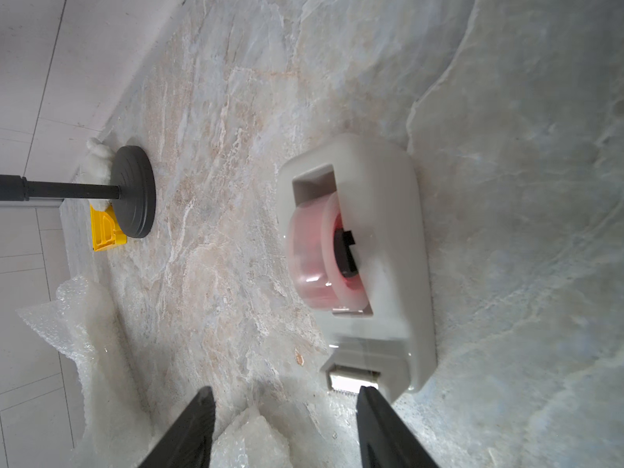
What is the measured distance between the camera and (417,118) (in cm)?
14.4

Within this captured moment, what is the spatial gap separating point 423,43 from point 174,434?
18.2 centimetres

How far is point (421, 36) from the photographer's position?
0.141 meters

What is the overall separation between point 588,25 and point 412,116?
62mm

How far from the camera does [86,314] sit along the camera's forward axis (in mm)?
400

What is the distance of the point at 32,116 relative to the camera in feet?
1.261

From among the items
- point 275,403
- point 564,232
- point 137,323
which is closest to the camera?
point 564,232

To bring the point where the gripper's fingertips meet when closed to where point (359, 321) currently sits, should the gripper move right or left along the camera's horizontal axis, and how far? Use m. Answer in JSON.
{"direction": "right", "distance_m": 0.032}

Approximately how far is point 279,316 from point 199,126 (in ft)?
0.623

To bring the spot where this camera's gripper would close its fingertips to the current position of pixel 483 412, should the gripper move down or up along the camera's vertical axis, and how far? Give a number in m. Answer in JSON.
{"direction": "down", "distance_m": 0.028}

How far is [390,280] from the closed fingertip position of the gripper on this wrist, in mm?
60

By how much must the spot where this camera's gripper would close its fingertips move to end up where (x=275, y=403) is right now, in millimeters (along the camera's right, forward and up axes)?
(-23, 127, -82)

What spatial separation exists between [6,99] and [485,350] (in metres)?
0.610

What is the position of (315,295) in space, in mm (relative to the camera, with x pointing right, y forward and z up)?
(1, 112, -25)

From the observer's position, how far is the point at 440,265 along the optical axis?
0.142m

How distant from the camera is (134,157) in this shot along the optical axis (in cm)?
31.8

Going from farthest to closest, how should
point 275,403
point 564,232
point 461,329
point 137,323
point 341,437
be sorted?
point 137,323 > point 275,403 > point 341,437 > point 461,329 > point 564,232

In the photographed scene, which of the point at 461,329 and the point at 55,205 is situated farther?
the point at 55,205

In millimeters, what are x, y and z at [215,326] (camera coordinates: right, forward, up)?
(-102, 263, -91)

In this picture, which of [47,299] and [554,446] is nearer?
[554,446]

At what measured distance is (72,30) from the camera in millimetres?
281

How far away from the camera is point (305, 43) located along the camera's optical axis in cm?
17.9

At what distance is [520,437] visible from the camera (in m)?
0.128

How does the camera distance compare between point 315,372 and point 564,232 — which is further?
point 315,372

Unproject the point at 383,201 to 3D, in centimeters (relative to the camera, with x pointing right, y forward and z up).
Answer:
(3.0, 11.7, 1.3)

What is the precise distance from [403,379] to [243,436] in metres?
0.131

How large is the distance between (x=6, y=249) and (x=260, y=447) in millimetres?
872
